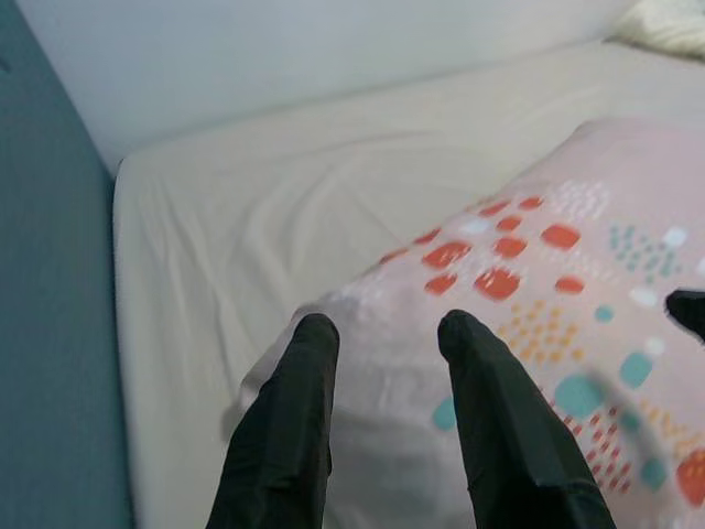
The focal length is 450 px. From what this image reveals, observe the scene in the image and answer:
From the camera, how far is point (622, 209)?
406 millimetres

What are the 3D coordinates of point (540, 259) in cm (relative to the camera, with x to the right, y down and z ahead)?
(15.6, -0.2, 37.9)

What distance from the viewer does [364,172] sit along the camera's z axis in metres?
0.771

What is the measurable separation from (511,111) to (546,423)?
89.6cm

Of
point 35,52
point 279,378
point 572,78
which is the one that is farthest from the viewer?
point 572,78

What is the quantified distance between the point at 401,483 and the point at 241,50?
817mm

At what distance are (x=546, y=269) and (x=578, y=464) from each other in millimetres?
332

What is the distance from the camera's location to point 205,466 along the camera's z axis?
44.5cm

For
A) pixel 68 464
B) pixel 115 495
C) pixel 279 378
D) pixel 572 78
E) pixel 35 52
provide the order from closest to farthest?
pixel 279 378 < pixel 68 464 < pixel 115 495 < pixel 35 52 < pixel 572 78

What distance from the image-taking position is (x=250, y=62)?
2.860 ft

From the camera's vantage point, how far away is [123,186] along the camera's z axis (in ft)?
2.619

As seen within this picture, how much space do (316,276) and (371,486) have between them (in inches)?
12.69

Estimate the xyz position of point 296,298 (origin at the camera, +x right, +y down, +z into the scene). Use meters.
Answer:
(-0.076, 0.047, 0.586)

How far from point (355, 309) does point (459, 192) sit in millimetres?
397

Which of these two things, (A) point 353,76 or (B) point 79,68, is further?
(A) point 353,76

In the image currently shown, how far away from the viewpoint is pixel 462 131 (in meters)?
0.830

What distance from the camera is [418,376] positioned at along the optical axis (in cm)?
32.9

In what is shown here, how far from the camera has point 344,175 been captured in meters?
0.771

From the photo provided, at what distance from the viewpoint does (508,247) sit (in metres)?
0.400

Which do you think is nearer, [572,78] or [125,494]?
[125,494]

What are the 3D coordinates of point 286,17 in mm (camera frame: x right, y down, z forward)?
(-129, -463, 846)

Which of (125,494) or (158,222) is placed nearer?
(125,494)

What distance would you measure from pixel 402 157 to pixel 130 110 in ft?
1.711
